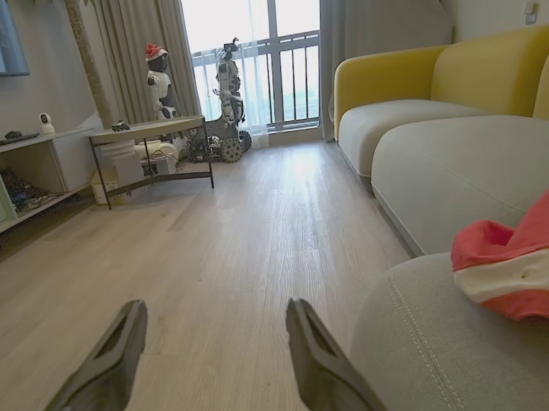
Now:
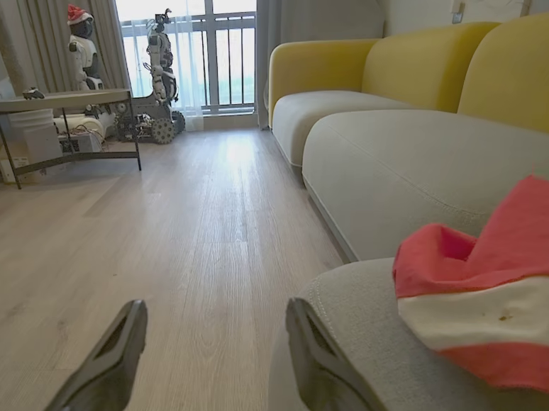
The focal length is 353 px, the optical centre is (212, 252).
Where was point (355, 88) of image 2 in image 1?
[423, 96]
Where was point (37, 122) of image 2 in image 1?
[122, 150]
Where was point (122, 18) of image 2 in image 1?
[193, 50]
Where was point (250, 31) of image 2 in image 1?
[313, 49]
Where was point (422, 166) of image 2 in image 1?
[489, 172]
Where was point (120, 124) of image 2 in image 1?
[191, 146]
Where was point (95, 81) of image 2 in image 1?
[169, 109]
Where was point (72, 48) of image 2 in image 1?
[150, 82]
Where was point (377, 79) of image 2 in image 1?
[447, 86]
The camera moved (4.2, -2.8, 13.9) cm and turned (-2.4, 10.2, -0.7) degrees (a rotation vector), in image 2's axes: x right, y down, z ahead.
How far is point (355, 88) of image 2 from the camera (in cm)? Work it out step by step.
Match in image 1: (423, 96)
Lens distortion: small
Without the rotation = (423, 96) rotated by (2.4, -10.2, 0.7) degrees = (350, 94)
Parallax in y = 94 - 88 = 6 px, too small to triangulate
Depth ~ 247.0 cm
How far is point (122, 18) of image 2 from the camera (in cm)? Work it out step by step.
Match in image 1: (193, 50)
Lens distortion: small
Without the rotation = (193, 50) rotated by (2.4, -10.2, 0.7) degrees = (130, 24)
Parallax in x = 130 - 122 = 8 px, too small to triangulate
Depth ~ 320.4 cm
